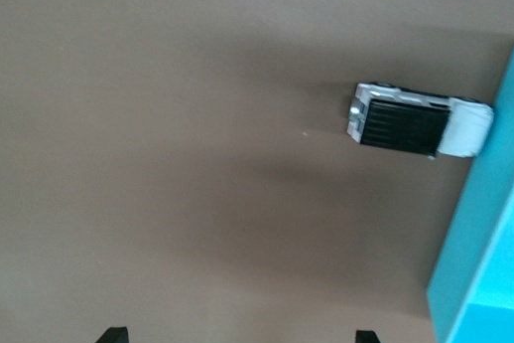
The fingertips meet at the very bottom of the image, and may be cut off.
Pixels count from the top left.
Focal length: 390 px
Relative to the camera, the jeep at (418, 128) sits at a depth of 33.2 centimeters.
Relative to the gripper, the jeep at (418, 128) is on the right.
In the wrist camera frame, the gripper points at the jeep at (418, 128) by going up.
